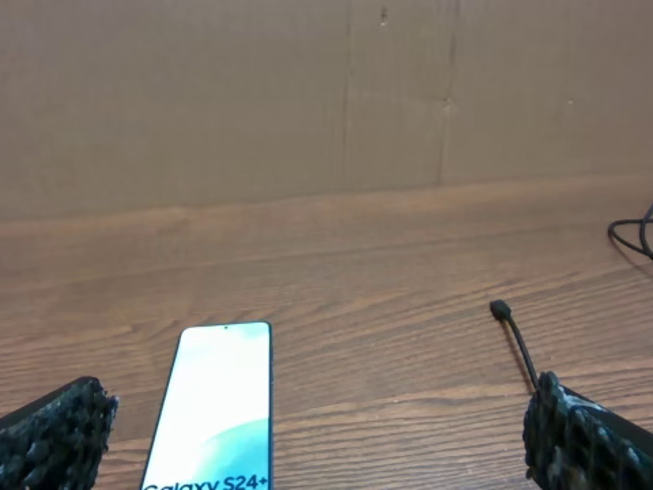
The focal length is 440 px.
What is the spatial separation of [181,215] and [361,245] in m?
0.25

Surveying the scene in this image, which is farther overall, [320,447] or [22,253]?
[22,253]

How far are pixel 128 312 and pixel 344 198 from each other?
13.09 inches

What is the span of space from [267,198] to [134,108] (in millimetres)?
204

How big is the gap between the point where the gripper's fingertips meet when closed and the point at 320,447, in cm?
20.9

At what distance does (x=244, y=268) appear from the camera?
1.532 ft

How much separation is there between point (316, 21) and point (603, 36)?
407 mm

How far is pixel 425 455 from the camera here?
0.28 m

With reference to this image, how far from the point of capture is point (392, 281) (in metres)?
0.44

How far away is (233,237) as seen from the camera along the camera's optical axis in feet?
1.74

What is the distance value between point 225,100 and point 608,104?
56.6cm

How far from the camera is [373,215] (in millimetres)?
579

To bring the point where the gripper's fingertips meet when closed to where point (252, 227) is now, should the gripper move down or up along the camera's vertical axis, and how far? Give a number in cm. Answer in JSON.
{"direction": "up", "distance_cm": 5.5}

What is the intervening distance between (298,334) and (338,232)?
7.43 inches

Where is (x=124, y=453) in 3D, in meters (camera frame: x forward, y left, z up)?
(0.277, 0.128, -0.132)

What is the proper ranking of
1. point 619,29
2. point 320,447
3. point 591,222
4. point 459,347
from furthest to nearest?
point 619,29 > point 591,222 > point 459,347 > point 320,447

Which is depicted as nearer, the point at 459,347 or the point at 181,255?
the point at 459,347

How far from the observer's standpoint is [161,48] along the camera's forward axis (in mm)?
519

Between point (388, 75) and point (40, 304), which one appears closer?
point (40, 304)

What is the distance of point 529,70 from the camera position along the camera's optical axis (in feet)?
2.02

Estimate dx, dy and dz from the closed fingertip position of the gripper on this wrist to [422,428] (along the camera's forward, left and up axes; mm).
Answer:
(197, -65, -87)

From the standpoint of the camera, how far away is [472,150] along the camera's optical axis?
65.7cm

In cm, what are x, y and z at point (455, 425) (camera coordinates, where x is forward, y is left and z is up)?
(29.3, -8.6, -12.0)

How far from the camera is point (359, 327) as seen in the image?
383 mm

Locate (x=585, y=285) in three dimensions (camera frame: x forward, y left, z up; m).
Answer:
(0.434, -0.255, -0.039)

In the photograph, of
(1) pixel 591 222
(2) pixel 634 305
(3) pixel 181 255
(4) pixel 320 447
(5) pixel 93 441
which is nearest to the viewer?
(5) pixel 93 441

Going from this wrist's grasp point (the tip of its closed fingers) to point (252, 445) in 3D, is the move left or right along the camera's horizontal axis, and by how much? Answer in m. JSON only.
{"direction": "left", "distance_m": 0.044}
